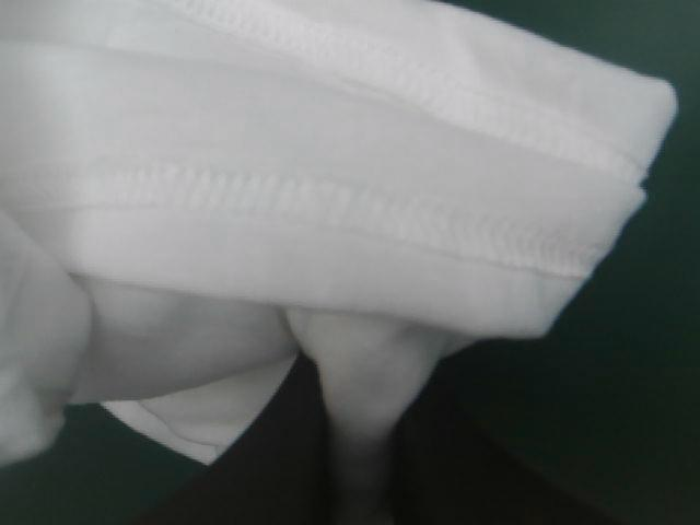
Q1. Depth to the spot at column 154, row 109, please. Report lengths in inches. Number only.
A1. 3

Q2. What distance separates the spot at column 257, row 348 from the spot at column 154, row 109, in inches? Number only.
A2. 2

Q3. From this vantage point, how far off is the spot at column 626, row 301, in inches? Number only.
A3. 4

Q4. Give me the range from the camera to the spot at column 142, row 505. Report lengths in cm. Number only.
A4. 18

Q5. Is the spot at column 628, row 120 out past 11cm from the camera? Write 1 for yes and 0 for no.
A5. 0

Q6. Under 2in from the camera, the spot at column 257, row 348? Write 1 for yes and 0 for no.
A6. 0

